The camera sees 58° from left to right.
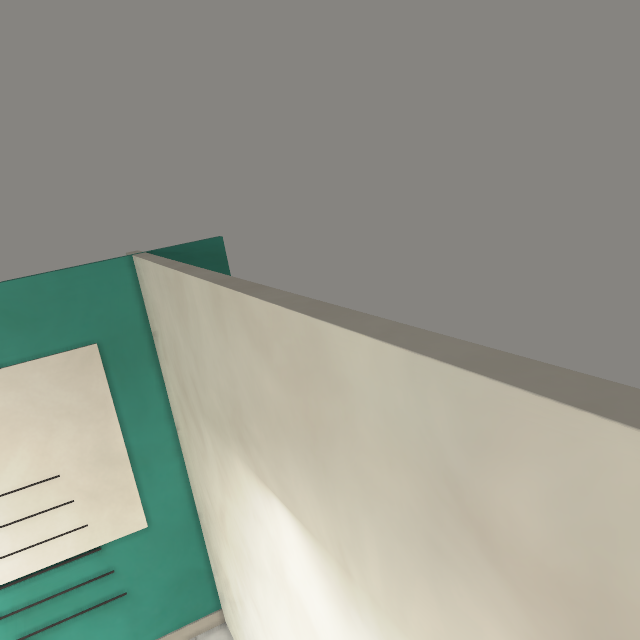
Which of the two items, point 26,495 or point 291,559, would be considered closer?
point 291,559

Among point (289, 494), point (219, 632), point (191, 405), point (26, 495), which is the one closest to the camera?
point (289, 494)

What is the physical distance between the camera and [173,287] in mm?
1863

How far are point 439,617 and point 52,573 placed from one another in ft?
8.14

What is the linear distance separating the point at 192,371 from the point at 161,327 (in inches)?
18.61

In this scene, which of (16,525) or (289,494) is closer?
(289,494)

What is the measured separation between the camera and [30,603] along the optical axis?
2620 millimetres

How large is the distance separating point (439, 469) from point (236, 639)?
265.0cm

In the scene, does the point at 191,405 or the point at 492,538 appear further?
the point at 191,405

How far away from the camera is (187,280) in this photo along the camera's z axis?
5.358ft

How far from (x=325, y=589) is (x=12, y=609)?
2122 mm

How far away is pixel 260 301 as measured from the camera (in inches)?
42.44

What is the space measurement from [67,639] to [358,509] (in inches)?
99.41

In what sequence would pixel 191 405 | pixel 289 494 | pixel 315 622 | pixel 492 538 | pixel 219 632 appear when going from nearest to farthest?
pixel 492 538
pixel 289 494
pixel 315 622
pixel 191 405
pixel 219 632

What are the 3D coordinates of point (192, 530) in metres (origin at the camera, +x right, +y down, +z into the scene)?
(-0.650, 1.073, 2.913)

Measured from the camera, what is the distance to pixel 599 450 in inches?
16.96

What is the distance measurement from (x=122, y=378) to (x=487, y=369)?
2371 millimetres

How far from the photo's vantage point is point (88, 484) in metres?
2.64

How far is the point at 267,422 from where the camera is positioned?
49.48 inches

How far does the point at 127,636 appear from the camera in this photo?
284.7 centimetres

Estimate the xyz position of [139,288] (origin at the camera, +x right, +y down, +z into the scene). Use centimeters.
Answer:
(-82.8, -14.4, 262.1)

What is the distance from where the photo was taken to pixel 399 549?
2.636 ft

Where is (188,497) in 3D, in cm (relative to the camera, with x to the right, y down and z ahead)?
(-66.2, 89.4, 287.7)
